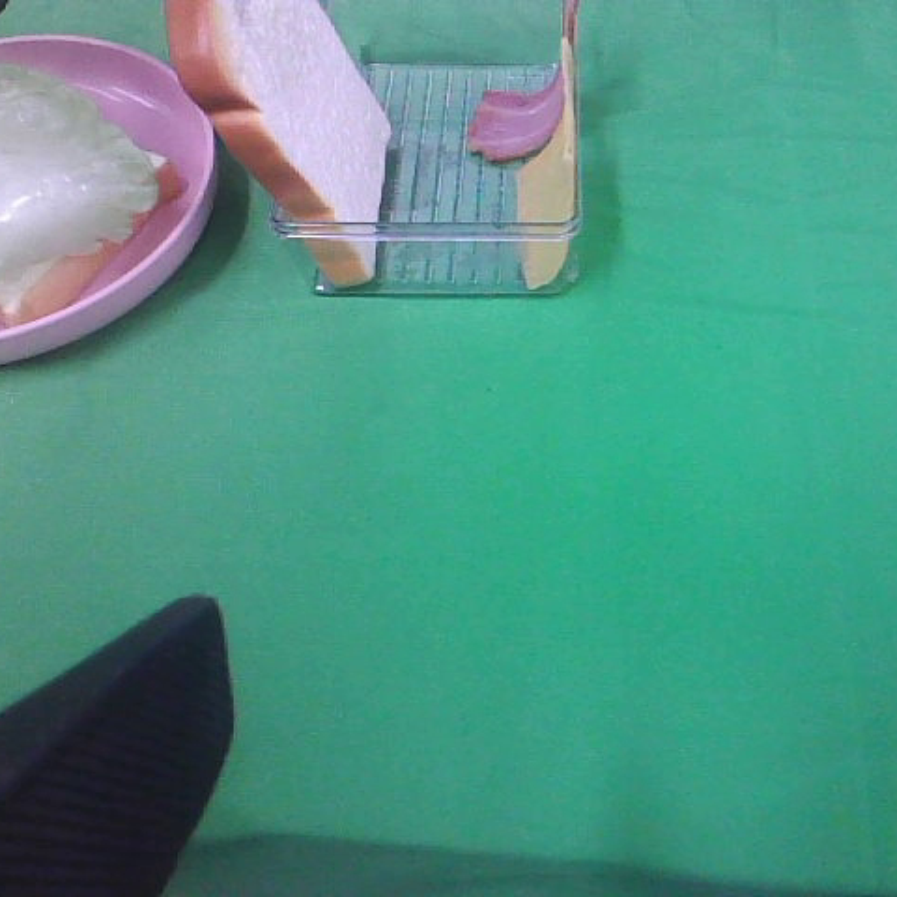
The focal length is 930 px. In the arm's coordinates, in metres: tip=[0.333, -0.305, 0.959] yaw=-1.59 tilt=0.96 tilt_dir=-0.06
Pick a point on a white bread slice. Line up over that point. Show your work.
White bread slice: pixel (281, 88)
Spot straight below the gripper: (520, 895)
Offset right in the image ≈ -0.103 m
Offset up in the image ≈ 0.273 m
Image right, in the arm's axes = (cos(yaw), sin(yaw)) = (cos(-1.59), sin(-1.59)) = (-0.019, -1.000)
Image up, in the arm's axes = (-sin(yaw), cos(yaw)) = (1.000, -0.019)
Move = offset right × image right + offset up × image up = -0.103 × (-0.019, -1.000) + 0.273 × (1.000, -0.019) = (0.275, 0.098) m
Goal = tip + move = (0.333, -0.305) + (0.275, 0.098) = (0.608, -0.207) m
Length of the move = √(0.275² + 0.098²) = 0.292 m
Lined up before the move (within 0.02 m)? 0.292 ≥ 0.02, so no
